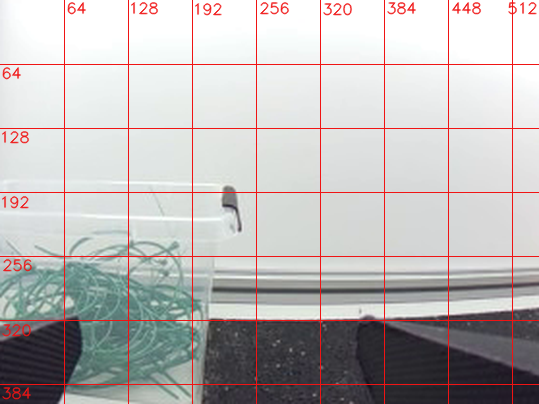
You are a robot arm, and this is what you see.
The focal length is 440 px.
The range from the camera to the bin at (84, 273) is 312 millimeters.
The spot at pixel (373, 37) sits 604 millimeters from the camera.
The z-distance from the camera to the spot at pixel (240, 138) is 609 millimeters.
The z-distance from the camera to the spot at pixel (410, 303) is 624 millimeters.
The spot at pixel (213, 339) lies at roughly 461 millimeters from the camera.
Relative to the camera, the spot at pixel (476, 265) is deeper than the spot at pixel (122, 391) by 341 millimeters.
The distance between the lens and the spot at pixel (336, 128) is 622 millimeters.
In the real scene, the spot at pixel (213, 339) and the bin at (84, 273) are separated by 195 millimeters, point to point.
